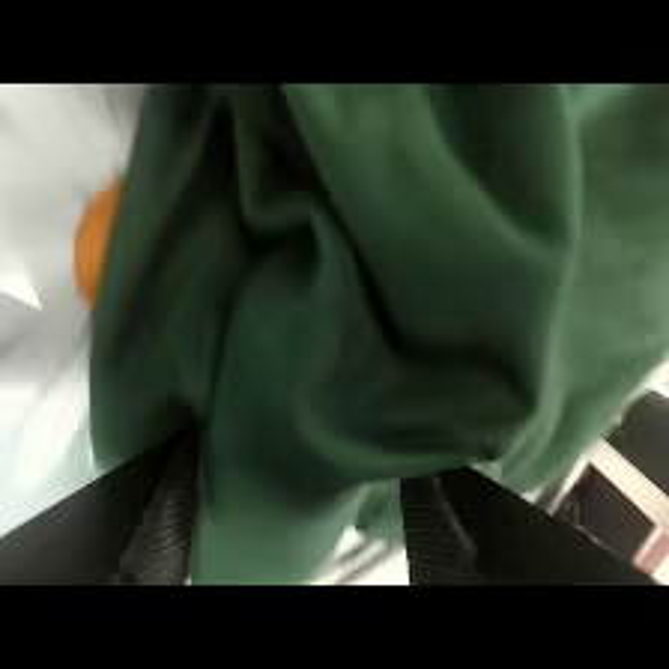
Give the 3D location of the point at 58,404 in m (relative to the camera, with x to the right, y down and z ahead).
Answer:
(-0.059, 0.014, 0.168)

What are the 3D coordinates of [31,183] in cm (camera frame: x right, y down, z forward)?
(-5.3, -3.1, 13.5)

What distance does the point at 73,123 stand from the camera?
13.5cm

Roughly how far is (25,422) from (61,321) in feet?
0.086

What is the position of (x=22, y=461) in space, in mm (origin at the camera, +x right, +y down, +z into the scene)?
(-68, 27, 169)

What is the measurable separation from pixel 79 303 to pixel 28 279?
0.56 inches

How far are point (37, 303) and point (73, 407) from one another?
0.032m

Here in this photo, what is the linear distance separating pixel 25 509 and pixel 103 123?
97mm

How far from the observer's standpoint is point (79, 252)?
15.0 cm

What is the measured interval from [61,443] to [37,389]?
0.019m

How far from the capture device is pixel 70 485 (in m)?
0.185

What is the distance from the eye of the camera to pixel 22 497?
17.5cm

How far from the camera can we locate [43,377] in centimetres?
16.1

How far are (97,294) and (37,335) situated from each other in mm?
18

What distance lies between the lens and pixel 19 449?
0.546 feet

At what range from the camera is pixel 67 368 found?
164mm

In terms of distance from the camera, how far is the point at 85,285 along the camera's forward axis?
0.155m

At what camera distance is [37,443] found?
16.9 centimetres
